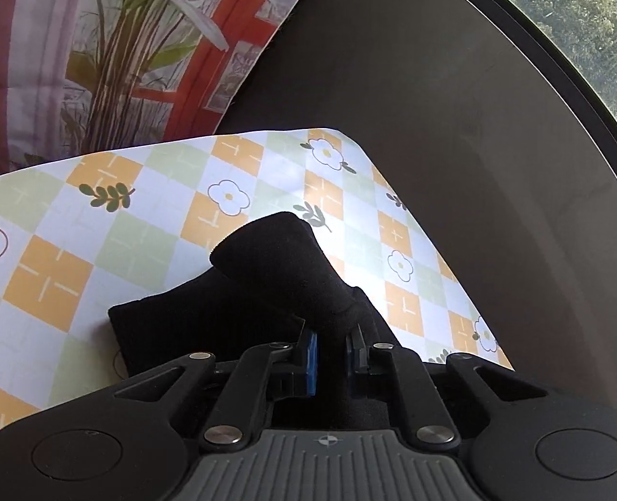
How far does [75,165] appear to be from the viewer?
24.4 cm

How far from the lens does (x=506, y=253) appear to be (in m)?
0.624

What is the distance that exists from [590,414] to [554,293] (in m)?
0.664

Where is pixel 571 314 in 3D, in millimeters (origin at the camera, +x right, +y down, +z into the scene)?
(507, 126, 551)

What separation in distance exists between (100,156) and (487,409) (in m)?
0.316

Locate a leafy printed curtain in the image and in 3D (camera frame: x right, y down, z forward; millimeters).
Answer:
(144,23), at (-212, -284, 353)

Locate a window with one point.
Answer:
(602, 14)

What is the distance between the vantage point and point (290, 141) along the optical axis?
42.1cm

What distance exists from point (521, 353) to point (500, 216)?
0.296 metres

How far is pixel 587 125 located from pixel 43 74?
35.59 inches

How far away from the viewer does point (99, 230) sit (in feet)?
0.762

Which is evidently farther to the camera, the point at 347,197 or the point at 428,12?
the point at 428,12

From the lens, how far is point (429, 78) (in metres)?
0.637

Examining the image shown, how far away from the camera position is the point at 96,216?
23.6 centimetres

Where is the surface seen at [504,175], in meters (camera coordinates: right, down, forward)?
(0.366, -0.141, 0.594)

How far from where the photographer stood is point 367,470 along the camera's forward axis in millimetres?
51

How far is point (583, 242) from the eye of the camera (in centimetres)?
51.4

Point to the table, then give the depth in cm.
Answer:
[53,283], 19.4 cm

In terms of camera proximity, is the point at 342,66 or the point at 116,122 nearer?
the point at 116,122

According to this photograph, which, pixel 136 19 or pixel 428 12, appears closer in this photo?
pixel 136 19
